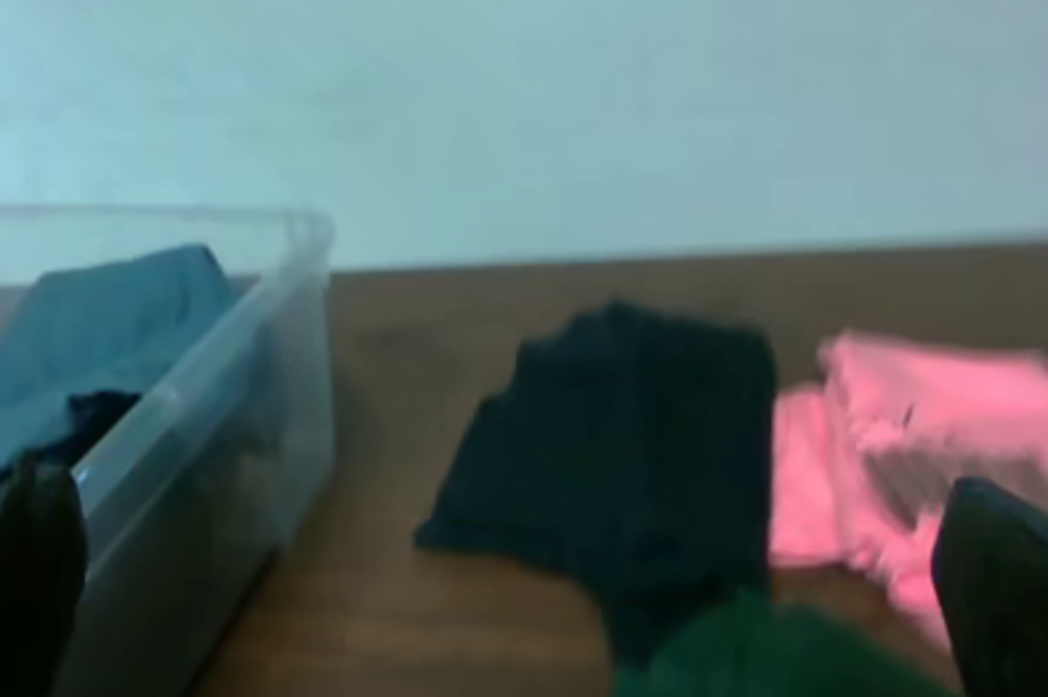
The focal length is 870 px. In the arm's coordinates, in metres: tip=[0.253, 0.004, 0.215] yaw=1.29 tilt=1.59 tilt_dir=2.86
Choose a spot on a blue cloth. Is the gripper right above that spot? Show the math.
Blue cloth: pixel (110, 320)
Where the gripper would land: below the image
Offset right in the image ≈ -0.199 m
Offset up in the image ≈ 0.268 m
Image right, in the arm's axes = (cos(yaw), sin(yaw)) = (cos(1.29), sin(1.29)) = (0.277, 0.961)
Image up, in the arm's axes = (-sin(yaw), cos(yaw)) = (-0.961, 0.277)
Move = offset right × image right + offset up × image up = -0.199 × (0.277, 0.961) + 0.268 × (-0.961, 0.277) = (-0.313, -0.117) m
Target = tip + move = (0.253, 0.004) + (-0.313, -0.117) = (-0.060, -0.113) m
Length of the move = √((-0.313)² + (-0.117)²) = 0.334 m
Lined up (within 0.02 m)? 0.334 ≥ 0.02, so no
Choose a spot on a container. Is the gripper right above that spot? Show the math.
Container: pixel (200, 480)
Where the gripper would land: below the image
Offset right in the image ≈ -0.137 m
Offset up in the image ≈ 0.187 m
Image right, in the arm's axes = (cos(yaw), sin(yaw)) = (cos(1.29), sin(1.29)) = (0.277, 0.961)
Image up, in the arm's axes = (-sin(yaw), cos(yaw)) = (-0.961, 0.277)
Move = offset right × image right + offset up × image up = -0.137 × (0.277, 0.961) + 0.187 × (-0.961, 0.277) = (-0.218, -0.080) m
Target = tip + move = (0.253, 0.004) + (-0.218, -0.080) = (0.035, -0.076) m
Length of the move = √((-0.218)² + (-0.080)²) = 0.232 m
Lined up (within 0.02 m)? 0.232 ≥ 0.02, so no
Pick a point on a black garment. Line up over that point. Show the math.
Black garment: pixel (607, 482)
Where the gripper would land: below the image
Offset right in the image ≈ 0.015 m
Offset up in the image ≈ 0.246 m
Image right, in the arm's axes = (cos(yaw), sin(yaw)) = (cos(1.29), sin(1.29)) = (0.277, 0.961)
Image up, in the arm's axes = (-sin(yaw), cos(yaw)) = (-0.961, 0.277)
Move = offset right × image right + offset up × image up = 0.015 × (0.277, 0.961) + 0.246 × (-0.961, 0.277) = (-0.232, 0.083) m
Target = tip + move = (0.253, 0.004) + (-0.232, 0.083) = (0.021, 0.087) m
Length of the move = √((-0.232)² + 0.083²) = 0.246 m
Lined up already (within 0.02 m)? 0.246 ≥ 0.02, so no
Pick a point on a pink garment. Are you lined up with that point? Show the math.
Pink garment: pixel (921, 400)
Where the gripper would land: below the image
Offset right in the image ≈ 0.167 m
Offset up in the image ≈ 0.268 m
Image right, in the arm's axes = (cos(yaw), sin(yaw)) = (cos(1.29), sin(1.29)) = (0.277, 0.961)
Image up, in the arm's axes = (-sin(yaw), cos(yaw)) = (-0.961, 0.277)
Move = offset right × image right + offset up × image up = 0.167 × (0.277, 0.961) + 0.268 × (-0.961, 0.277) = (-0.211, 0.235) m
Target = tip + move = (0.253, 0.004) + (-0.211, 0.235) = (0.042, 0.239) m
Length of the move = √((-0.211)² + 0.235²) = 0.316 m
Lined up (within 0.02 m)? 0.316 ≥ 0.02, so no
